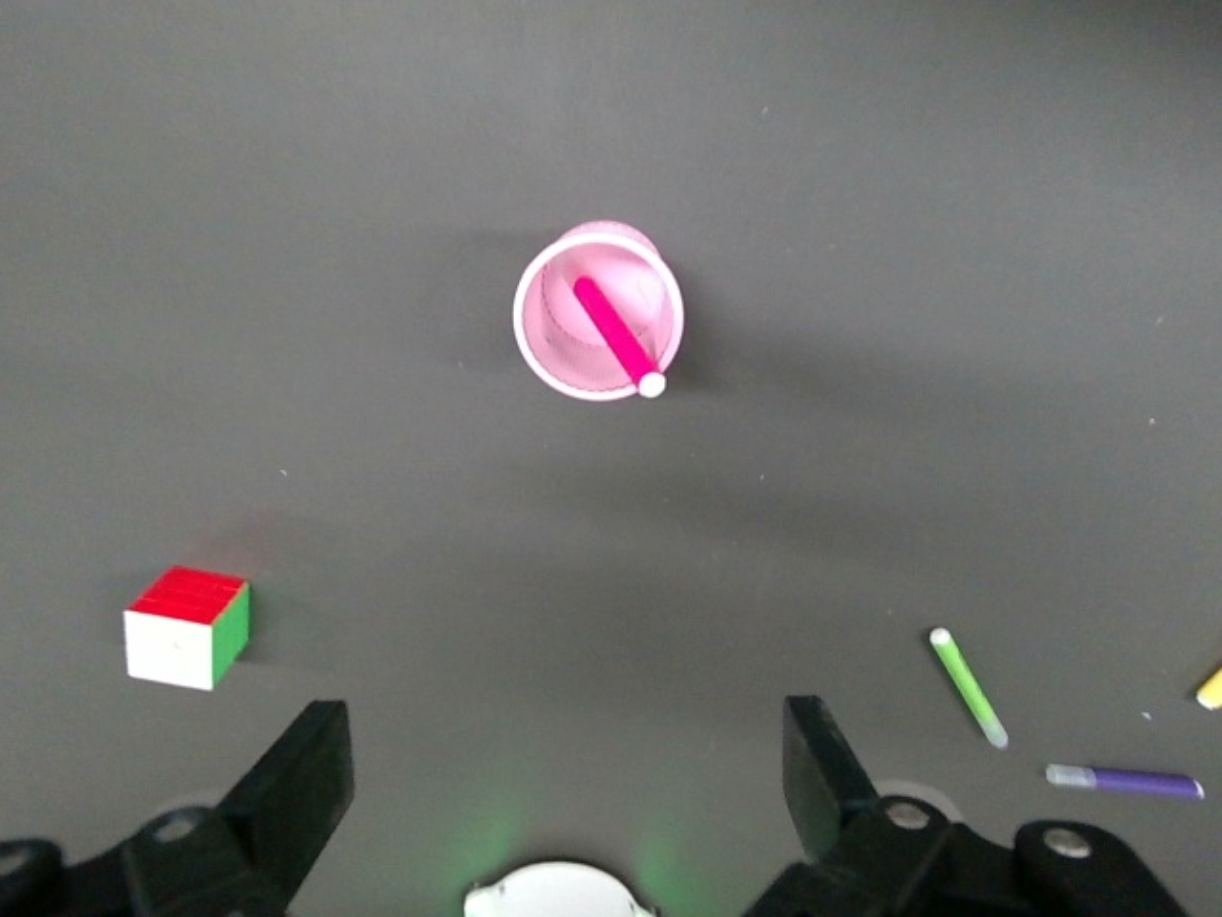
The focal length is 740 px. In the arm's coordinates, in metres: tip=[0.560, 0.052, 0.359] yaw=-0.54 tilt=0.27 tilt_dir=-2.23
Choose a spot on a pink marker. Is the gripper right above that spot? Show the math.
Pink marker: at (638, 363)
Spot straight below the gripper: (617, 371)
Gap right in the picture ≈ 0.016 m
Gap up in the picture ≈ 0.030 m
Picture right, in the arm's axes = (cos(yaw), sin(yaw)) = (cos(-0.54), sin(-0.54)) = (0.858, -0.514)
Picture up, in the arm's axes = (-sin(yaw), cos(yaw)) = (0.514, 0.858)
Move = gap right × picture right + gap up × picture up = 0.016 × (0.858, -0.514) + 0.030 × (0.514, 0.858) = (0.029, 0.018) m
Target = tip + move = (0.560, 0.052) + (0.029, 0.018) = (0.589, 0.070) m
Length of the move = √(0.029² + 0.018²) = 0.034 m
Lined up (within 0.02 m)? 0.034 ≥ 0.02, so no
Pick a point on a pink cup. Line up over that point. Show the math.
Pink cup: at (579, 354)
Spot straight below the gripper: (617, 371)
Gap right in the picture ≈ -0.022 m
Gap up in the picture ≈ 0.019 m
Picture right, in the arm's axes = (cos(yaw), sin(yaw)) = (cos(-0.54), sin(-0.54)) = (0.858, -0.514)
Picture up, in the arm's axes = (-sin(yaw), cos(yaw)) = (0.514, 0.858)
Move = gap right × picture right + gap up × picture up = -0.022 × (0.858, -0.514) + 0.019 × (0.514, 0.858) = (-0.009, 0.028) m
Target = tip + move = (0.560, 0.052) + (-0.009, 0.028) = (0.551, 0.080) m
Length of the move = √((-0.009)² + 0.028²) = 0.029 m
Lined up before moving (within 0.02 m)? 0.029 ≥ 0.02, so no
